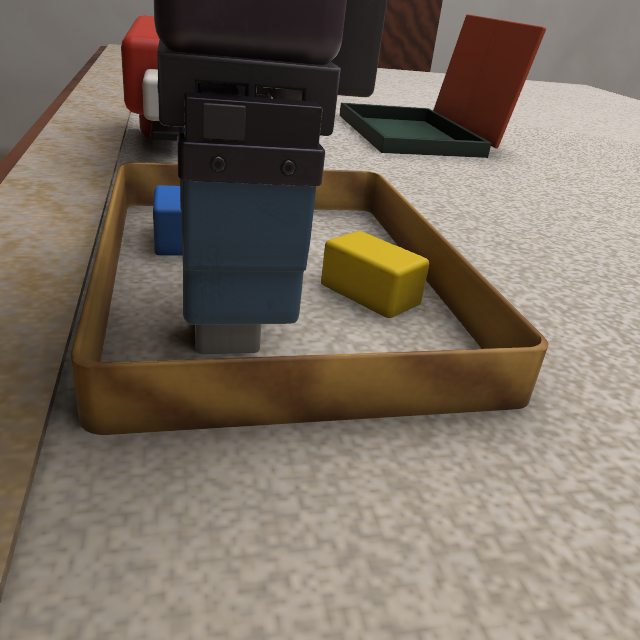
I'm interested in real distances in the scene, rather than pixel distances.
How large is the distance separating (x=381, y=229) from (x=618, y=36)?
10.417 ft

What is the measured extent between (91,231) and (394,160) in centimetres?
33.0

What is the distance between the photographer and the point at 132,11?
2438 millimetres

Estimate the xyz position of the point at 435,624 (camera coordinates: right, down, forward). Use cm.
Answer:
(3.1, 8.1, 15.8)

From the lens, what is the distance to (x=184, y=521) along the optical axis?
0.587 ft

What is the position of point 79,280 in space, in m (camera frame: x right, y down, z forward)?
(-0.120, -0.020, 0.296)

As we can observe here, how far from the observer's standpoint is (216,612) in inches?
6.08

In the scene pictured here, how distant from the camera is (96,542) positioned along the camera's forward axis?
6.67 inches

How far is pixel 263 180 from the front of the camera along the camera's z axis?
0.566ft

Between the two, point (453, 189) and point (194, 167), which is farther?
point (453, 189)

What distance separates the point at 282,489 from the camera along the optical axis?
194 mm

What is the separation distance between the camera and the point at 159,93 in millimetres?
169

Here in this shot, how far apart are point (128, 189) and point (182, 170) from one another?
253mm

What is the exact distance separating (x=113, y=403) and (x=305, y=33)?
132mm

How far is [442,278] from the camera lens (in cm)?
32.7

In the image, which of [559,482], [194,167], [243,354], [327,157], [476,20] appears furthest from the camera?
[476,20]

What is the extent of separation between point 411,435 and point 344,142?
0.467m

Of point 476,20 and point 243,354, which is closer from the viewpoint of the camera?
point 243,354

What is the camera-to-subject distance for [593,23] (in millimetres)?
2864

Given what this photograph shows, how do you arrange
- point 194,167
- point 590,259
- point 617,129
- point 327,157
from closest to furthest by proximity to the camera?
point 194,167 < point 590,259 < point 327,157 < point 617,129

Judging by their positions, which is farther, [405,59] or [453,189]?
[405,59]

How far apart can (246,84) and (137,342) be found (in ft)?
0.431

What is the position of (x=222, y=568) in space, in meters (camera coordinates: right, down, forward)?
(-0.027, 0.069, 0.166)
